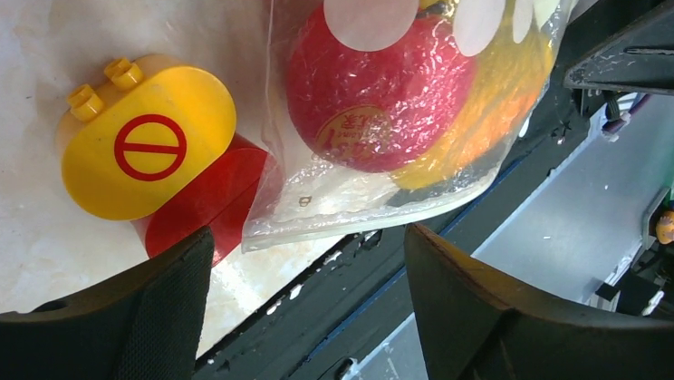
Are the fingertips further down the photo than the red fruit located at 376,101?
yes
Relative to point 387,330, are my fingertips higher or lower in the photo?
higher
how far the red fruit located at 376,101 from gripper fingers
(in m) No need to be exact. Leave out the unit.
0.05
